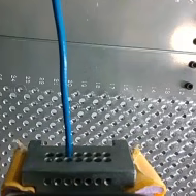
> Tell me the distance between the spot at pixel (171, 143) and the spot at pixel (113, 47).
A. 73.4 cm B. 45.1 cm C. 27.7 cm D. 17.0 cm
D.
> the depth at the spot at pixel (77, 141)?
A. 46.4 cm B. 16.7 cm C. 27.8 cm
A.
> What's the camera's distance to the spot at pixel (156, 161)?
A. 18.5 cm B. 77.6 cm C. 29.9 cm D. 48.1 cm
D.
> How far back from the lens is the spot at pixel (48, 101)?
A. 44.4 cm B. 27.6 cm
A.
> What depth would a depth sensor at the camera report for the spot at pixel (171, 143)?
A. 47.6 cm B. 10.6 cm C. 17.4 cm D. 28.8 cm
A.
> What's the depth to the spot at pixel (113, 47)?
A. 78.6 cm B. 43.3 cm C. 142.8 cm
B.
